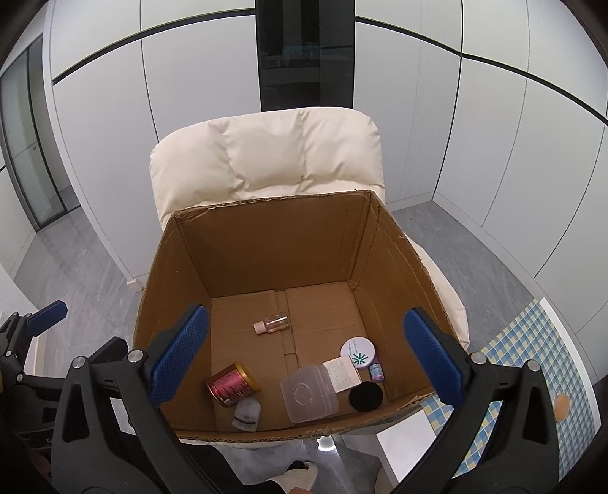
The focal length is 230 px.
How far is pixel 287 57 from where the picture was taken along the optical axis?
621mm

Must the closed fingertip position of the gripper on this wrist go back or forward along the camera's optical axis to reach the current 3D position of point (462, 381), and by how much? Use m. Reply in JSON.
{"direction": "back", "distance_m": 0.075}

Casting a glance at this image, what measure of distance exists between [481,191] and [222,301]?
4.626ft

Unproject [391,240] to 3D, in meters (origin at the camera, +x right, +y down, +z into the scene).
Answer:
(0.117, 0.002, 0.302)

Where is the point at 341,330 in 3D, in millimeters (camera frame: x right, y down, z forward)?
(65, 165, 398)

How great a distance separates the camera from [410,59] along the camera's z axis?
0.753 m

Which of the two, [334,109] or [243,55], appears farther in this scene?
[243,55]

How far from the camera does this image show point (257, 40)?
1.789 feet

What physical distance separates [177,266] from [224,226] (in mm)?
92

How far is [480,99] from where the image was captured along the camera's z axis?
0.830m

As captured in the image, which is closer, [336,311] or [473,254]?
[336,311]

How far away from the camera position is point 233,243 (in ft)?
1.143

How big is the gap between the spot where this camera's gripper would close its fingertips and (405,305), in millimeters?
203

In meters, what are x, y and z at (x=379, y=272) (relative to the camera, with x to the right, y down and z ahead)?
(0.116, 0.052, 0.352)

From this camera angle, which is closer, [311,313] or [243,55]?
[311,313]

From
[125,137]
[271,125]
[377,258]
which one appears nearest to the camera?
[377,258]

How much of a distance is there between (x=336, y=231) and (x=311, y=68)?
2.216 ft

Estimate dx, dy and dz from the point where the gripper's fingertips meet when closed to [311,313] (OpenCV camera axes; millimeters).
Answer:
(9, 102, 292)

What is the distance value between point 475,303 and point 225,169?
1.143 meters

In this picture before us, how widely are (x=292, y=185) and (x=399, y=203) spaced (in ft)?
3.391

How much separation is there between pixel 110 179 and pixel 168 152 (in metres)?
0.487

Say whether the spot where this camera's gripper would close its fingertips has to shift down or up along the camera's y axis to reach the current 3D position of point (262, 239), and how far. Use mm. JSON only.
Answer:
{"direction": "up", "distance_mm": 36}

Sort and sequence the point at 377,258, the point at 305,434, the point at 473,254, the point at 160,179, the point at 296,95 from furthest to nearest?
the point at 473,254, the point at 296,95, the point at 160,179, the point at 377,258, the point at 305,434

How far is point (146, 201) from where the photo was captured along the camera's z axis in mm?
740

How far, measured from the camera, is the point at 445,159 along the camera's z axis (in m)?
1.254

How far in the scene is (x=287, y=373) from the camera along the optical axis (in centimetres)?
33.7

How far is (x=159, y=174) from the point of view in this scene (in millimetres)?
394
